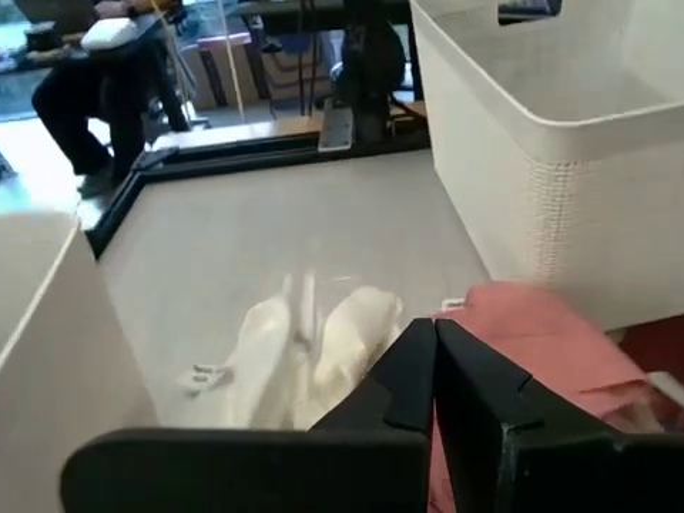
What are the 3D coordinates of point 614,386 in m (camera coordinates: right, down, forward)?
(0.154, 0.074, 0.247)

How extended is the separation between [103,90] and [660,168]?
2.609 meters

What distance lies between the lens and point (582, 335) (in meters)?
0.275

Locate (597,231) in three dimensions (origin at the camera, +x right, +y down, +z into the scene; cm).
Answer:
(16.7, -1.6, 28.8)

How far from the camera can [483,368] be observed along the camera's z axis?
0.075 metres

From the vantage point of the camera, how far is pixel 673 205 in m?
0.279

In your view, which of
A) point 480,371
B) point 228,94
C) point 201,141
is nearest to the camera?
point 480,371

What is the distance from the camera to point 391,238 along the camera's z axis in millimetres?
543

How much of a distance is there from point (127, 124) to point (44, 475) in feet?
8.339

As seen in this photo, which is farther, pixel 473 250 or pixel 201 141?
pixel 201 141

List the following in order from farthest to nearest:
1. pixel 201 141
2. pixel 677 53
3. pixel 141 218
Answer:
pixel 201 141 → pixel 141 218 → pixel 677 53

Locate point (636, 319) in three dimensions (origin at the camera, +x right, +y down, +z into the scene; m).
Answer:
(0.237, 0.051, 0.352)

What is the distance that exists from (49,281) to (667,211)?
352mm

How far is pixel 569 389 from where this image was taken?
24.8 centimetres

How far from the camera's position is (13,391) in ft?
0.621

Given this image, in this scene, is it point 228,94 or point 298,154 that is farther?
point 228,94

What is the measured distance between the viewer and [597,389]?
0.246 meters

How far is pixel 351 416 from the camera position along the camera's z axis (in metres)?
0.061

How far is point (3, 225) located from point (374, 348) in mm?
240

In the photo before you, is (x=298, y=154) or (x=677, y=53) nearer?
(x=677, y=53)

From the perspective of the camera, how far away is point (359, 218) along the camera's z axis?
0.584 m

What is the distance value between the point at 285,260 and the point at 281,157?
0.232 m

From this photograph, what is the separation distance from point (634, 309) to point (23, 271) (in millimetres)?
417
